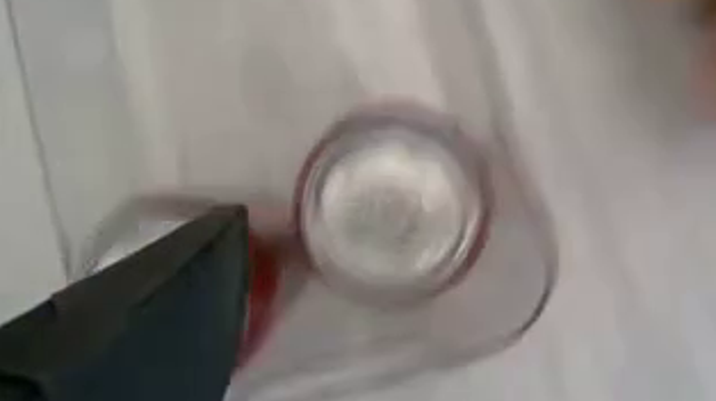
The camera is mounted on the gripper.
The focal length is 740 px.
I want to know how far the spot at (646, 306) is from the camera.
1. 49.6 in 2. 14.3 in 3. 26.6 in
2
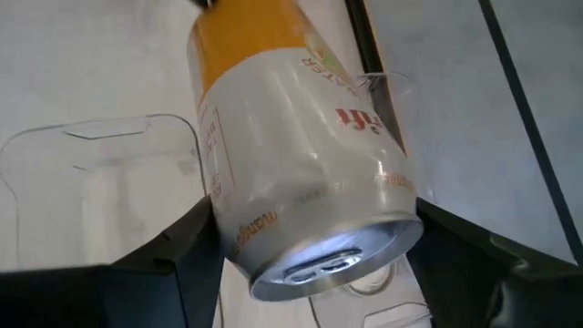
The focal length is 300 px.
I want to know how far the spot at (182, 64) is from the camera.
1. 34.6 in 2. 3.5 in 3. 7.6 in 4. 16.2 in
4
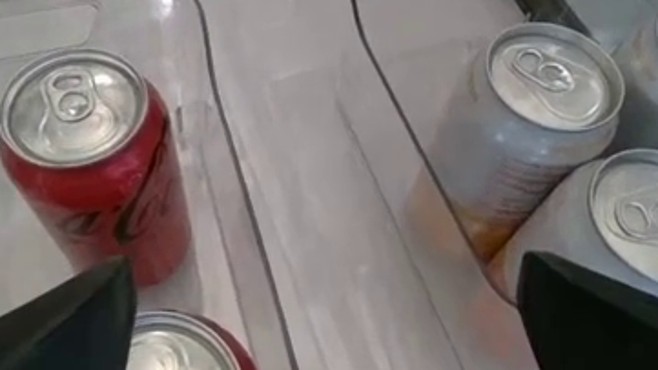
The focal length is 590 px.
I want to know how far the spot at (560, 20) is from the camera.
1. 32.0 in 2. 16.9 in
2
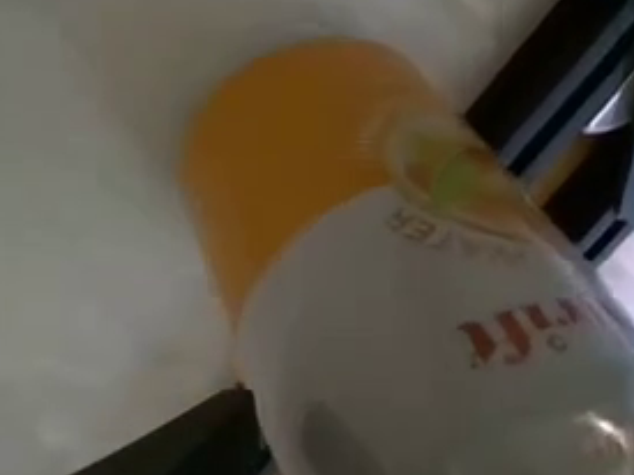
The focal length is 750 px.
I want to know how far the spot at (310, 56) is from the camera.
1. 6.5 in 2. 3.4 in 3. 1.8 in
1
